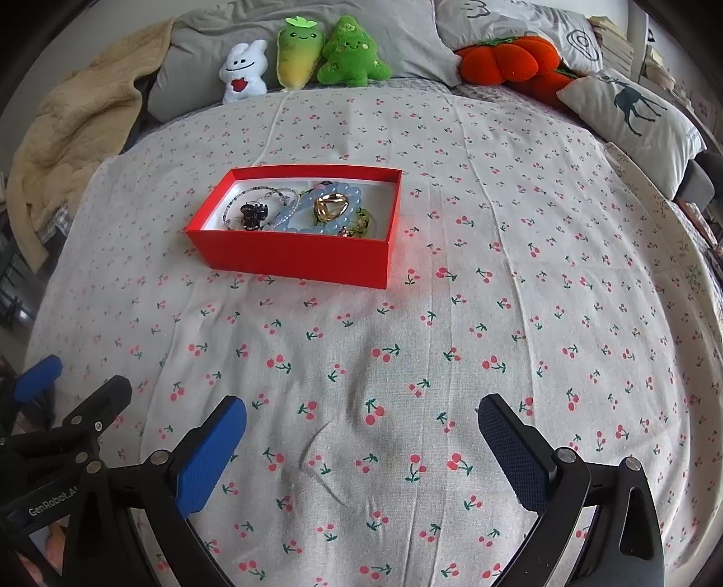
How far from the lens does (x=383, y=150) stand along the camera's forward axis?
32.2 cm

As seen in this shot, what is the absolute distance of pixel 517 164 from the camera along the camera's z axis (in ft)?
1.041

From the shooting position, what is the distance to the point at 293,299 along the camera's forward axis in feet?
0.729

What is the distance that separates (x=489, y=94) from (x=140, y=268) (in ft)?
2.559

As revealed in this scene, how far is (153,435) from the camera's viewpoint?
0.159 m

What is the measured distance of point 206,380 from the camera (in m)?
0.190

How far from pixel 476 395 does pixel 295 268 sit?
17.0 centimetres

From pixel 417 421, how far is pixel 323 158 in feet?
1.029

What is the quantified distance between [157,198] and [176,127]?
213mm

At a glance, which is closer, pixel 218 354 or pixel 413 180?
pixel 218 354

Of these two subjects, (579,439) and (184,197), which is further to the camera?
(184,197)

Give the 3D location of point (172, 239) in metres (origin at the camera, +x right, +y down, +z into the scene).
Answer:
(-0.223, -0.092, 0.261)

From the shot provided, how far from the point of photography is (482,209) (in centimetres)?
26.0

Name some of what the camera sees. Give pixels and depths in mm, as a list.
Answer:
- red box [289, 260]: 213 mm
- jewelry [298, 208]: 220 mm

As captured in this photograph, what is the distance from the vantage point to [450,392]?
0.178m

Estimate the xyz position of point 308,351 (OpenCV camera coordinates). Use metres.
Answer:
(-0.039, 0.025, 0.198)

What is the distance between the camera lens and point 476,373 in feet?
0.596

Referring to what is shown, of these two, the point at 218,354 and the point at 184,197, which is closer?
the point at 218,354
